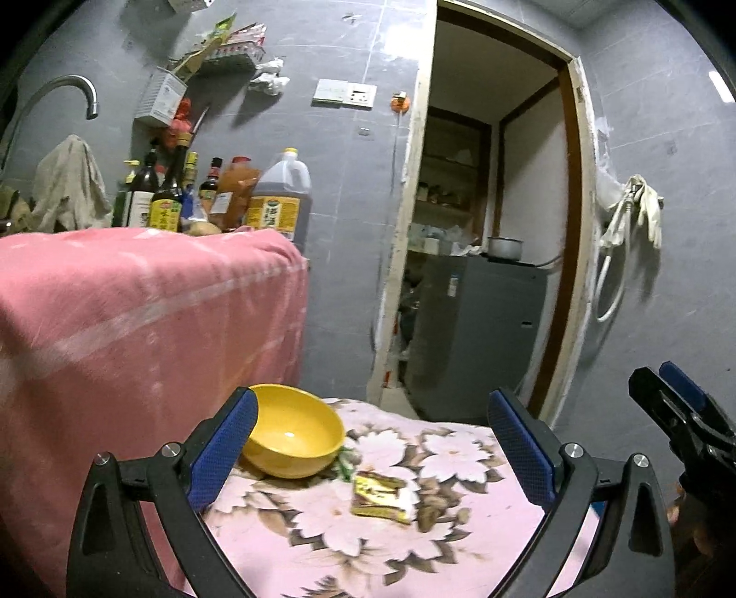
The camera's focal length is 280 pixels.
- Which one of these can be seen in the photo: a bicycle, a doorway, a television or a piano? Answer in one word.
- Doorway
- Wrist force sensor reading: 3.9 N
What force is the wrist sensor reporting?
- The wrist sensor is reporting a force of 3.9 N.
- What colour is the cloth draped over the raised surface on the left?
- The cloth on the left is pink.
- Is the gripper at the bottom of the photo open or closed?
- It is open
- Camera distance of the yellow-and-brown packet seen at (381, 496) (centimeters)?
- The depth is 26.5 cm.
